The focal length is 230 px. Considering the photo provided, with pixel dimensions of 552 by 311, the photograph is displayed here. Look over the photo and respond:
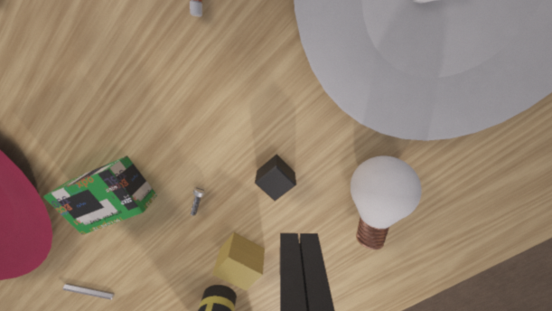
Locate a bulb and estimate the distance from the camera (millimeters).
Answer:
[383, 197], 171 millimeters

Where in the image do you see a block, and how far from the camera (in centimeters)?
(239, 261), 22.6 centimeters

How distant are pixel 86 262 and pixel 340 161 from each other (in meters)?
0.314

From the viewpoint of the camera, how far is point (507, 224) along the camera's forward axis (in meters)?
0.243

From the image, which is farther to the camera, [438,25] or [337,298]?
[337,298]

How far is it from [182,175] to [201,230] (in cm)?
6.9

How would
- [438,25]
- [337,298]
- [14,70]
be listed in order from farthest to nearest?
[337,298] > [14,70] > [438,25]

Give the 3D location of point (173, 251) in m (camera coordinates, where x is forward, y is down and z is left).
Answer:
(0.266, 0.110, 0.117)

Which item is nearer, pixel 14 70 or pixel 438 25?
pixel 438 25

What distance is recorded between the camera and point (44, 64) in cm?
18.3

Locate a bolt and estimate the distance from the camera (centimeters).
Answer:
(196,202), 22.6 centimeters

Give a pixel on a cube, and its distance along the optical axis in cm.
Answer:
[276,177], 19.4 cm

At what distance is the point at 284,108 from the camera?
0.640ft

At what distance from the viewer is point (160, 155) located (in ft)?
0.706

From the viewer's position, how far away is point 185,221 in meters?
0.247

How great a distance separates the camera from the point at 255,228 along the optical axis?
0.250 meters

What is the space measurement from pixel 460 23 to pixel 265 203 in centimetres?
21.4

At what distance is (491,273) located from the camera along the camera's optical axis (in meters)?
1.550

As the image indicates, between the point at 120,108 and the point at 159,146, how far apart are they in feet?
0.143

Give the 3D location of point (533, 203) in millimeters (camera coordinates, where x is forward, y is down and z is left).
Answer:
(232, 49, -259)

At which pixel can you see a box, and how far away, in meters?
(103, 196), 0.201 meters

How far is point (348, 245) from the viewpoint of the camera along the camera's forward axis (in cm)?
25.8
